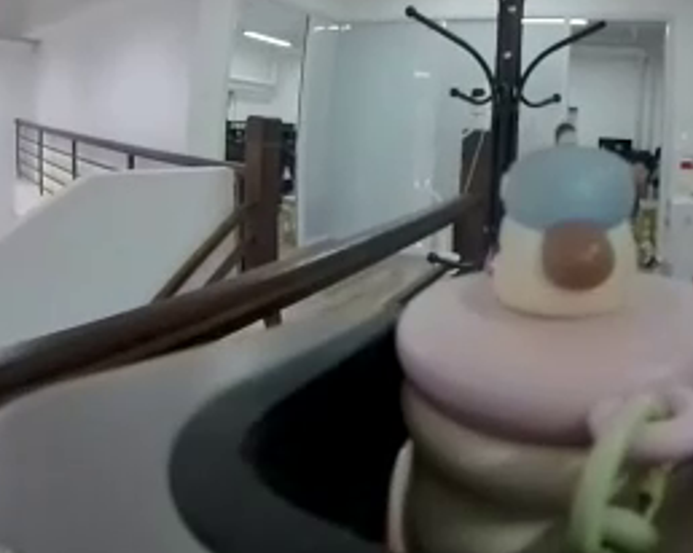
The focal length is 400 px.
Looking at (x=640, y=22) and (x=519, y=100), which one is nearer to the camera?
(x=519, y=100)

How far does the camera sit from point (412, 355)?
88mm

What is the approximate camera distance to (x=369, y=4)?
3.538m

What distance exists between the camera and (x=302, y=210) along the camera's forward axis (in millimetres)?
4366

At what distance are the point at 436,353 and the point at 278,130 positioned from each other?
2570 mm

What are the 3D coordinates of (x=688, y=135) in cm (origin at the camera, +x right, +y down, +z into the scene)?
(232.0, -84.5, 202.5)

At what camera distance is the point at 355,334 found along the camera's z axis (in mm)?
94

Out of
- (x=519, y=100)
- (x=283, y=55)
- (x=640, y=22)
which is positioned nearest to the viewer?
(x=519, y=100)

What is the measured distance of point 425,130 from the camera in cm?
363.1

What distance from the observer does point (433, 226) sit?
51.63 inches

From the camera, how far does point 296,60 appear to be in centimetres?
400.9

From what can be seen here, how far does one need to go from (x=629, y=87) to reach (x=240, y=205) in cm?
370.8

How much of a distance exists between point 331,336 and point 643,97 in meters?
4.461

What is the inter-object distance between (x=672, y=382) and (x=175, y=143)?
365.0 centimetres

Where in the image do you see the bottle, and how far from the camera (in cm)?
(549, 471), 7.0 cm

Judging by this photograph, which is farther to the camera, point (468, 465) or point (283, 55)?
point (283, 55)

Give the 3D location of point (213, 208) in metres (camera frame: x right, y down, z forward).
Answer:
(-0.754, -0.347, 2.486)

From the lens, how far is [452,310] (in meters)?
0.088
